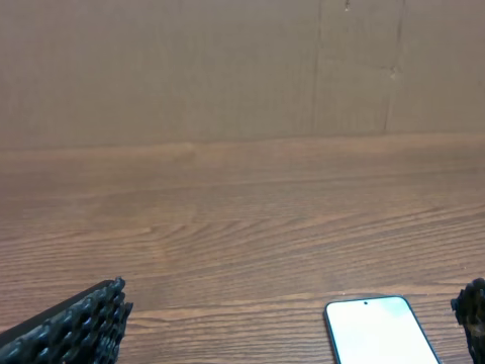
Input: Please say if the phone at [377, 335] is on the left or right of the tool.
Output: Right, judging by the image.
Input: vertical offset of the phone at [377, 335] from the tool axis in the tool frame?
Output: Move 6.2 in down.
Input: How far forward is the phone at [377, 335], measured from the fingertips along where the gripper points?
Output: It's 4.5 in.
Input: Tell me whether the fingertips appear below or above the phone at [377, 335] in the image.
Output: The fingertips appear above the phone at [377, 335] in the image.
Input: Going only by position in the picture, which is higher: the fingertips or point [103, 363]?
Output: The fingertips are higher in the picture.
